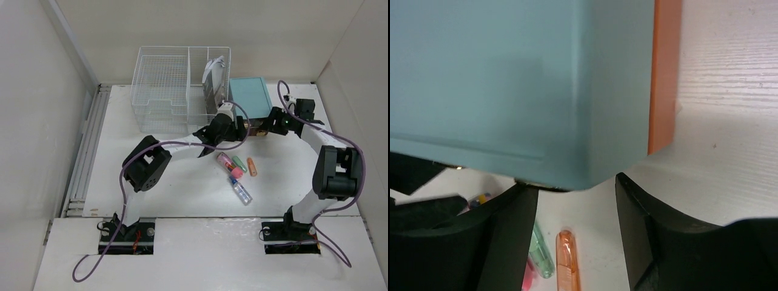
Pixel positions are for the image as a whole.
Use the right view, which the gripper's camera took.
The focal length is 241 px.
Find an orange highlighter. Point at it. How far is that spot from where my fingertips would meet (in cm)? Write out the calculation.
Where the fingertips would meet: pixel (576, 178), depth ≈ 14.9 cm
Orange highlighter: pixel (567, 261), depth ≈ 26.0 cm
Ahead = object depth − fingertip depth = 26.0 − 14.9 = 11.1 cm
Right of the fingertips ≈ -1.4 cm
Down from the fingertips ≈ 10.5 cm
Total distance = √(ahead² + right² + down²) = √(11.1² + (-1.4)² + 10.5²) = 15.3 cm
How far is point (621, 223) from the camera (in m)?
0.126
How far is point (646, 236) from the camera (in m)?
0.073
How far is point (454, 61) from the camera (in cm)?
10.0
